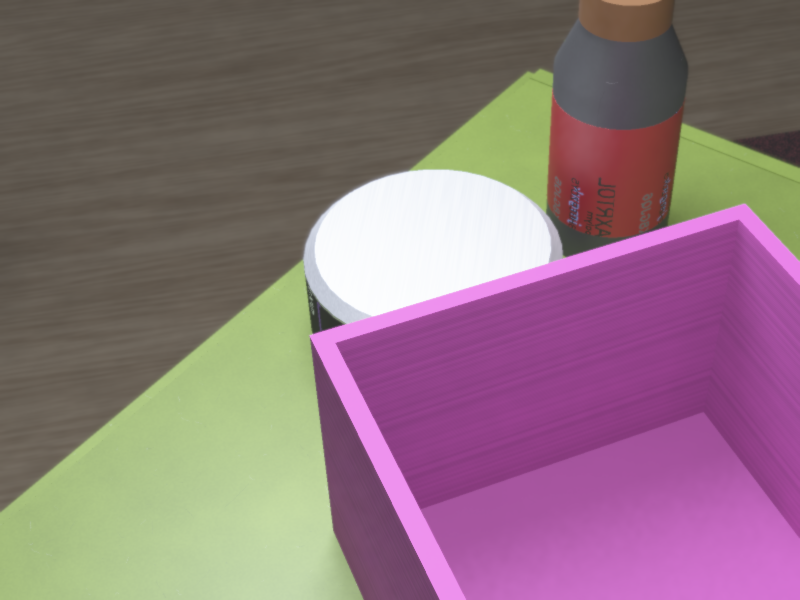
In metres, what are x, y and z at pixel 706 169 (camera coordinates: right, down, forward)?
(0.118, -0.050, 0.507)

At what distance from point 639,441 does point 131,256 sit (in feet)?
6.018

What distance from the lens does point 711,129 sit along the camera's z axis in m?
2.354

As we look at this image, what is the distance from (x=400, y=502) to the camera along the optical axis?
29.4 centimetres

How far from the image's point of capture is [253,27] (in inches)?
104.51

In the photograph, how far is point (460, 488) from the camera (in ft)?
1.287

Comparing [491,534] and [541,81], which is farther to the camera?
[541,81]

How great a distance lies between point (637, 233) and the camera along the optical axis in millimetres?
459

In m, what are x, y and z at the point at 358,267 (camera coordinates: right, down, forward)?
(-0.013, -0.010, 0.422)

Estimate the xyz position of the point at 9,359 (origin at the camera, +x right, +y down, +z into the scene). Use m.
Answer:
(-0.594, 0.091, 2.003)

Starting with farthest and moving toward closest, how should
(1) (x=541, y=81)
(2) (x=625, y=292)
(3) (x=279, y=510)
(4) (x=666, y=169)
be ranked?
(1) (x=541, y=81)
(4) (x=666, y=169)
(3) (x=279, y=510)
(2) (x=625, y=292)

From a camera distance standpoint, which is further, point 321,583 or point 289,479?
point 289,479

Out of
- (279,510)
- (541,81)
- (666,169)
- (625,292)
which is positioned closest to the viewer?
(625,292)

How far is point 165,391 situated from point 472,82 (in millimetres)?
2111

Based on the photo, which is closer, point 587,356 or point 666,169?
point 587,356

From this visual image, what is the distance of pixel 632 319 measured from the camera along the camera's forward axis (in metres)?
0.371

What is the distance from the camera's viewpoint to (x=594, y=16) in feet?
1.349

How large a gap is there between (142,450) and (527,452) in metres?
0.122

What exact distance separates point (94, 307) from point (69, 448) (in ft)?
0.947

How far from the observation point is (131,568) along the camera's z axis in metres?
0.384

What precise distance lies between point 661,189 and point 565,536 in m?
0.133

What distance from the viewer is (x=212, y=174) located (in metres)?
2.313

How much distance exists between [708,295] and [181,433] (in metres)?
0.170
